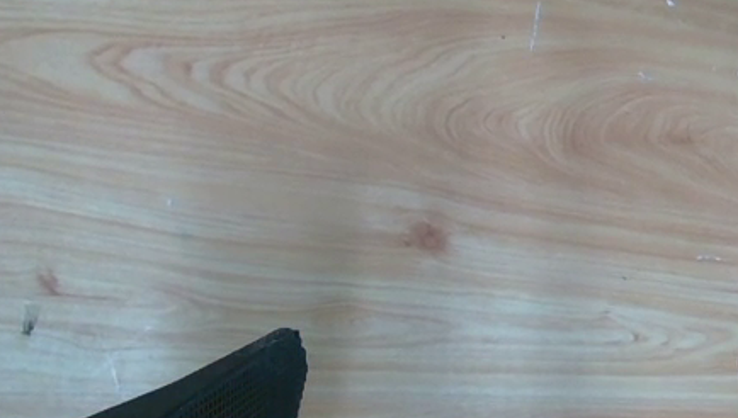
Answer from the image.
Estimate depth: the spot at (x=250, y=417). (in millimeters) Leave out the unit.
127

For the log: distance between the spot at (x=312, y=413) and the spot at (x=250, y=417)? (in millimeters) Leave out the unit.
154

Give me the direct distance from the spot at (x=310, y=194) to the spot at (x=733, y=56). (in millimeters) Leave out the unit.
209

